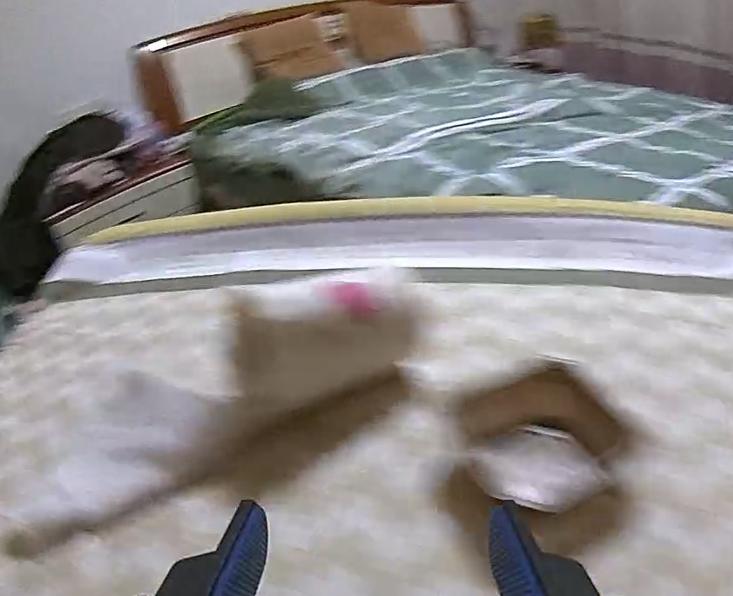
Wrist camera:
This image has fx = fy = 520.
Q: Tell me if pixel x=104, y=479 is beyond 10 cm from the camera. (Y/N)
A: Y.
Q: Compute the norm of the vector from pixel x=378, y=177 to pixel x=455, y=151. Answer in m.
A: That's roughly 0.213 m.
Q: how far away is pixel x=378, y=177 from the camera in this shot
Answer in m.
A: Estimated at 1.129 m.
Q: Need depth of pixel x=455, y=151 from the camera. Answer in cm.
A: About 119.6 cm.
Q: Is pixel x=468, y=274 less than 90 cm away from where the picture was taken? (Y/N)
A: Y.
